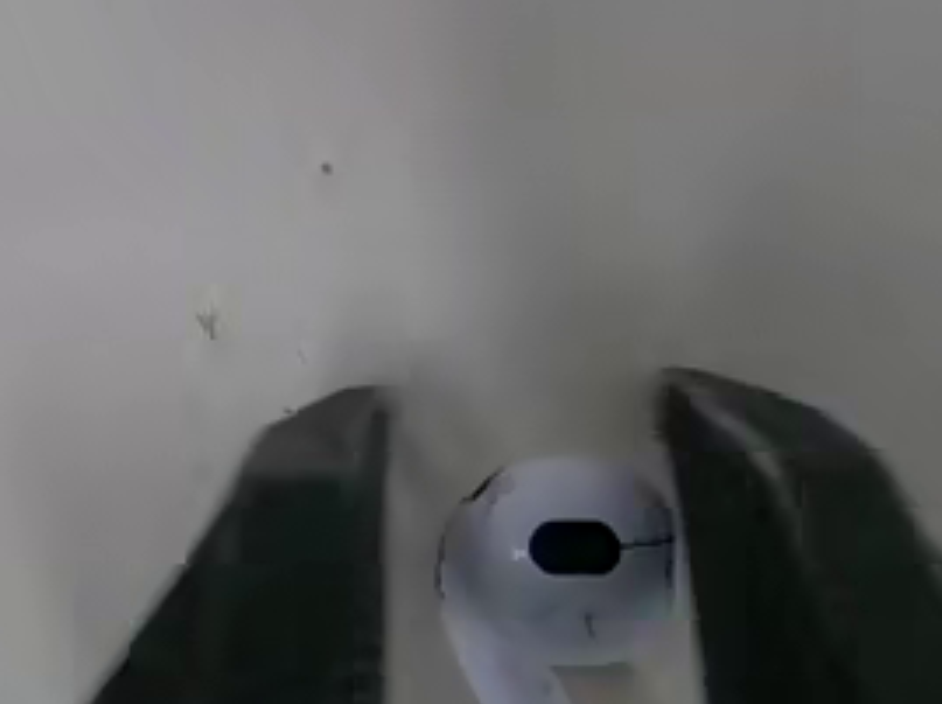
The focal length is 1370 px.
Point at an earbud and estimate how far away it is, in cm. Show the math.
Location: (558, 583)
Edges: (449, 644), (642, 644)
Apparent size = 642 - 449 = 193 px
True size: about 1.5 cm
Distance from the camera = focal length * true size / apparent size = 1370 * 1.5 / 193 = 10.6 cm
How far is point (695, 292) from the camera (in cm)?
10.4
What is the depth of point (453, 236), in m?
0.10
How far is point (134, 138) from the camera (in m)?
0.10
